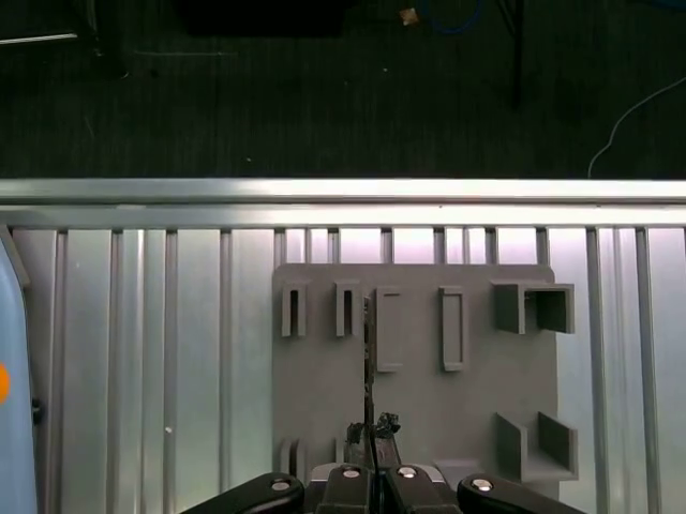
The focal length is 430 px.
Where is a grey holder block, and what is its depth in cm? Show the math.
Position in the image: (522, 311)
Edges: (494, 308), (572, 308)
Apparent size = 572 − 494 = 78 px
Actual size ≈ 5.0 cm
Depth = focal length × actual size / apparent size = 430 × 5.0 / 78 = 27.6 cm
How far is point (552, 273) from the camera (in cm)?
31.4
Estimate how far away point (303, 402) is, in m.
0.300
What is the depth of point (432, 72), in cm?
113.5
